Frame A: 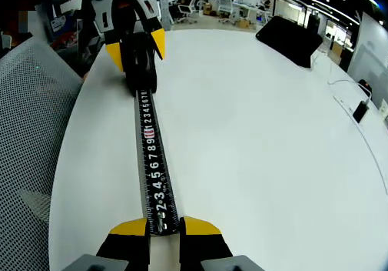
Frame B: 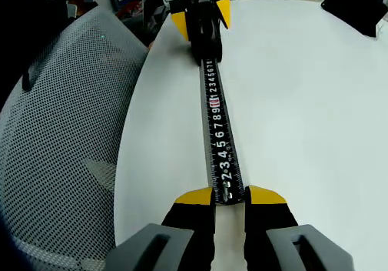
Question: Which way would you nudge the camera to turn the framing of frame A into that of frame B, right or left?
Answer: left

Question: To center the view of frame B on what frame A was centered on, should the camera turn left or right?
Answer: right

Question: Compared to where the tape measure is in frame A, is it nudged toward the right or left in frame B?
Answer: right

